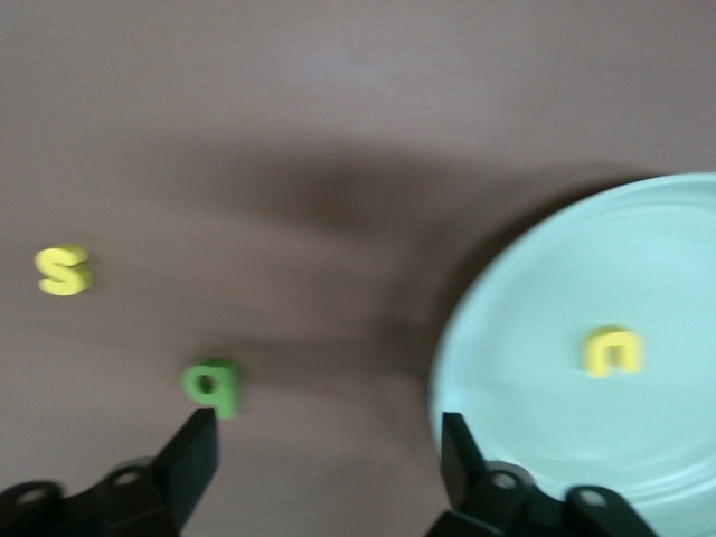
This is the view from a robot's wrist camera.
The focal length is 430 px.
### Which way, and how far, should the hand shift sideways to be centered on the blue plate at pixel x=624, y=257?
It's 131 mm right.

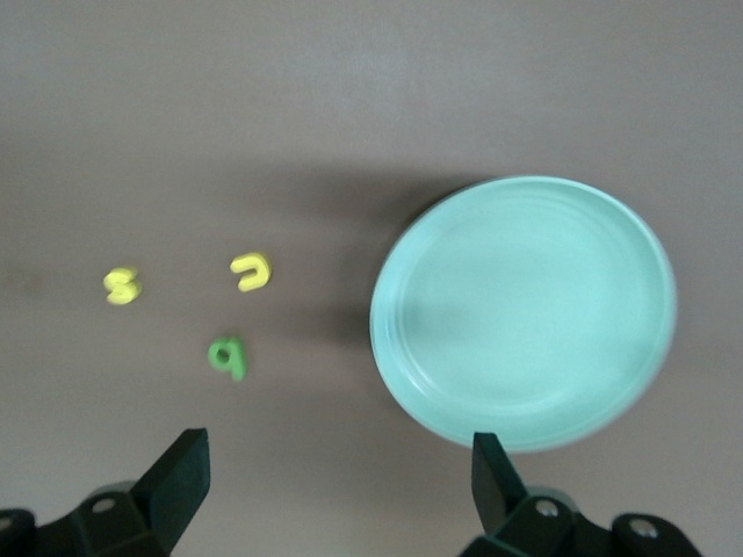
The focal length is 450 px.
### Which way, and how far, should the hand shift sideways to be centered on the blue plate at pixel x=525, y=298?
It's 117 mm right.

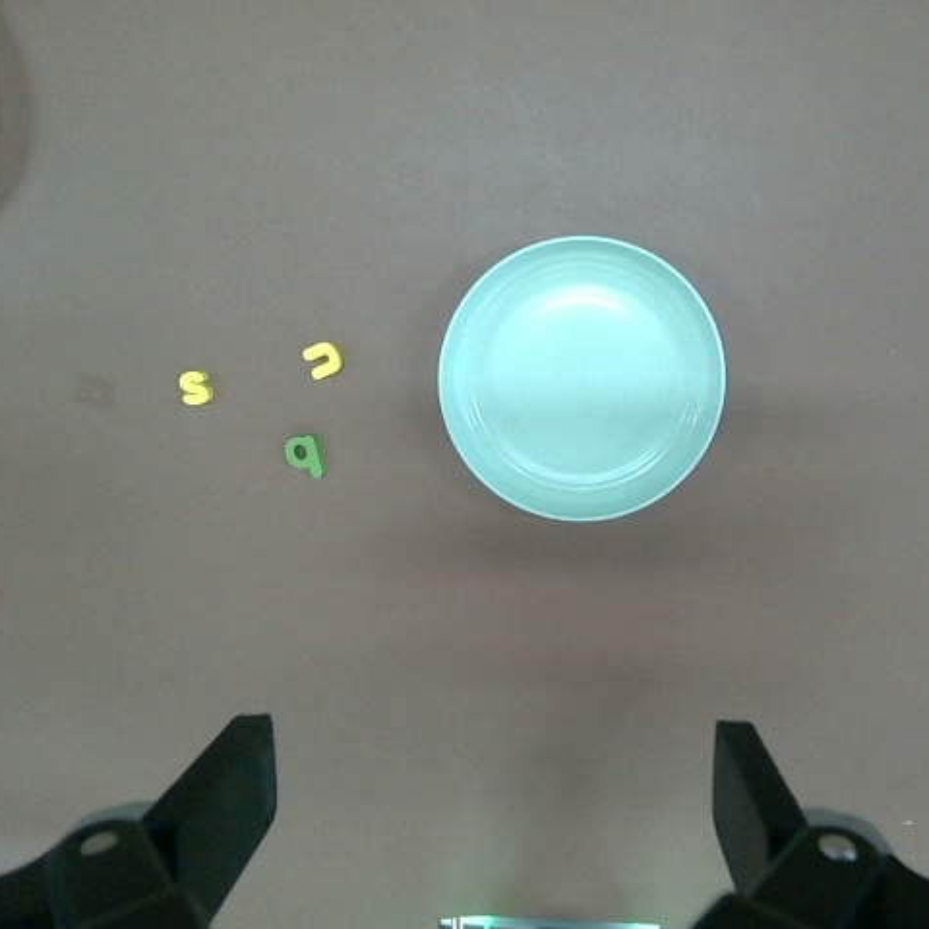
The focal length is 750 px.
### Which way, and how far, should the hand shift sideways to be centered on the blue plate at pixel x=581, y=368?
It's 36 mm right.

